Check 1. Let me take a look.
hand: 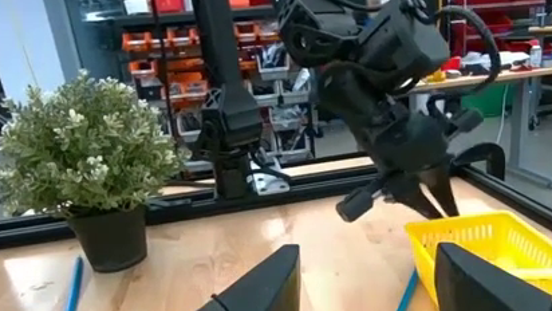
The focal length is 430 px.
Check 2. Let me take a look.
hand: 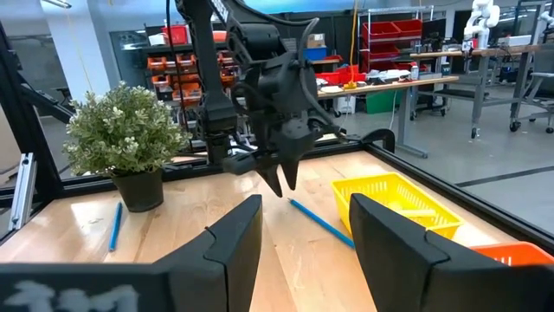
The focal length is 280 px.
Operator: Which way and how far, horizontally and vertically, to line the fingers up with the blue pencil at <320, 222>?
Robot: Right: 5.3 cm, down: 18.9 cm.
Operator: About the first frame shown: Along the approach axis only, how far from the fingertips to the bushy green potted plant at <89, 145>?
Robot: 32.8 cm.
